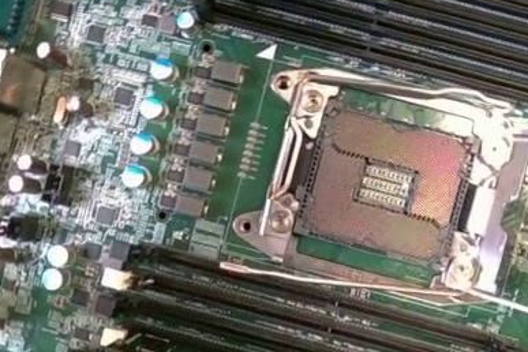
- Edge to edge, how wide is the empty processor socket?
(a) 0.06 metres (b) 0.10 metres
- a
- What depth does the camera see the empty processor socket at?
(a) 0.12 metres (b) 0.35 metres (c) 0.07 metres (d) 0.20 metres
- d
